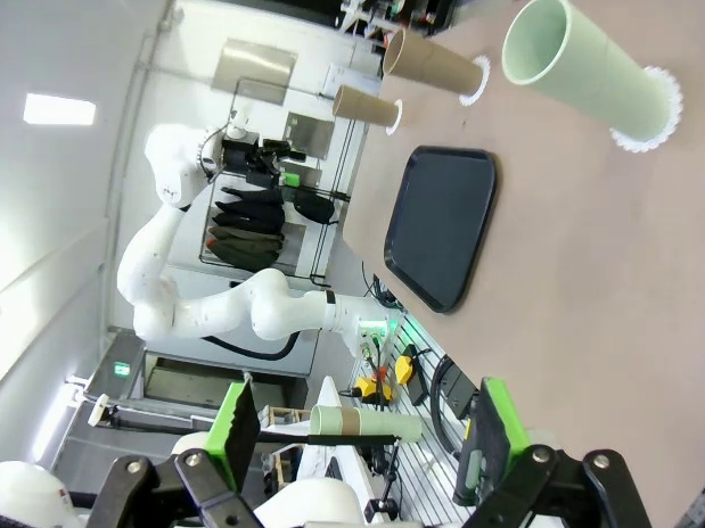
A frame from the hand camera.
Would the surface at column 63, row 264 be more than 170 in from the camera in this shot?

No.

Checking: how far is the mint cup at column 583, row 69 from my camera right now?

25.3 cm.

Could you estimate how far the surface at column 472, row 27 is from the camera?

69.0 cm.

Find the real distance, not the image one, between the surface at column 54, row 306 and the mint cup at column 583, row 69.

335.3 cm.

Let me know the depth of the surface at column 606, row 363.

33.7 cm.

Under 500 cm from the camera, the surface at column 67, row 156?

Yes.

